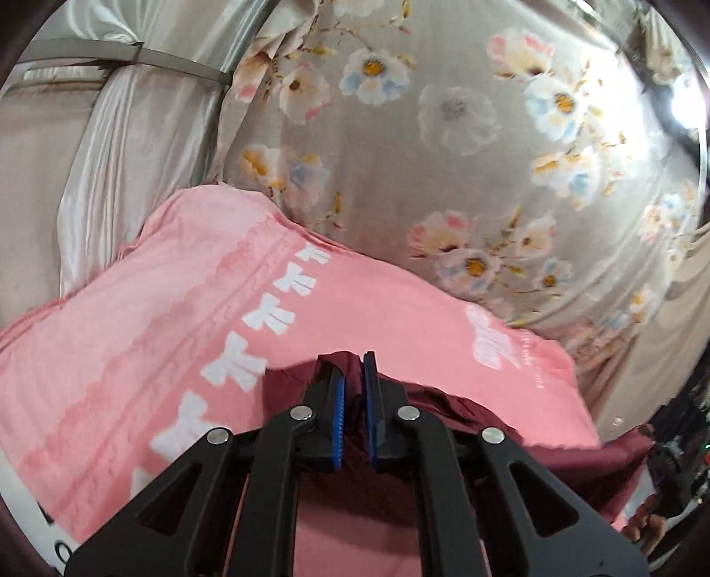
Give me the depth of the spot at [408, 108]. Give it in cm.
56
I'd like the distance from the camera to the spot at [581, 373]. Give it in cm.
86
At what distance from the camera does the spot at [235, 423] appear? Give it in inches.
13
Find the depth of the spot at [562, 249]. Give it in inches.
28
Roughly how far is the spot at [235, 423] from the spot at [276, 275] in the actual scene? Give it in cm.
40
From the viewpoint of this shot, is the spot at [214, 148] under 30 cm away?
no
